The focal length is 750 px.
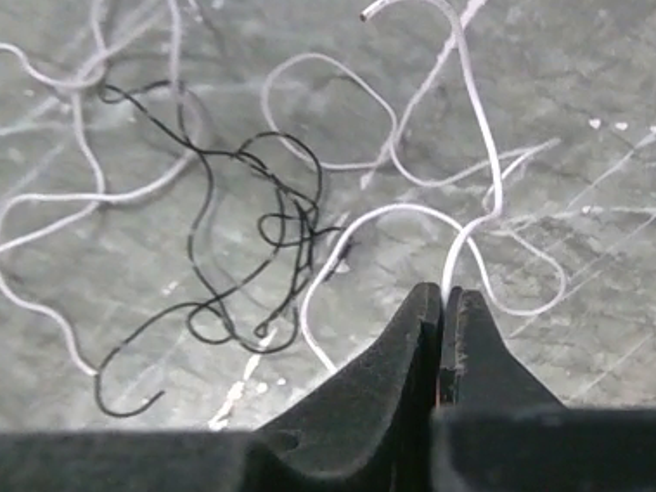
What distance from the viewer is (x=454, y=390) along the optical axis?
0.091 metres

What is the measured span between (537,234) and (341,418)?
0.755 feet

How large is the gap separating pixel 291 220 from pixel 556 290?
115 mm

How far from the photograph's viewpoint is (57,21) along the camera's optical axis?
14.36 inches

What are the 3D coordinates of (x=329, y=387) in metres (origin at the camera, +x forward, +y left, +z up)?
(0.095, -0.001, -0.017)

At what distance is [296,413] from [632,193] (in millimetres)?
237

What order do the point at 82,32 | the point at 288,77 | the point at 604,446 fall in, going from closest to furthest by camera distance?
the point at 604,446
the point at 288,77
the point at 82,32

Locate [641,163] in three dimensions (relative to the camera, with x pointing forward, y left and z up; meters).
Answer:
(0.285, -0.126, 0.033)

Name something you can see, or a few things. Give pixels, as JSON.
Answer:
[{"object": "white cable", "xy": [490, 155]}]

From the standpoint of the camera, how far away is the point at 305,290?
1.066 feet

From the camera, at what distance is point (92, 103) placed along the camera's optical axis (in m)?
0.358

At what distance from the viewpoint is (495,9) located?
0.305 meters

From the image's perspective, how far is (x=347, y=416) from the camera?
3.28 inches

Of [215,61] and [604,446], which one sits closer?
[604,446]

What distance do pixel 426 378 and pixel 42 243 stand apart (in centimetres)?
29.8

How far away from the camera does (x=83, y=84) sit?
35.8cm

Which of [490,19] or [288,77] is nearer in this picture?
[490,19]

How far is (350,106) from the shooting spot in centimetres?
32.2
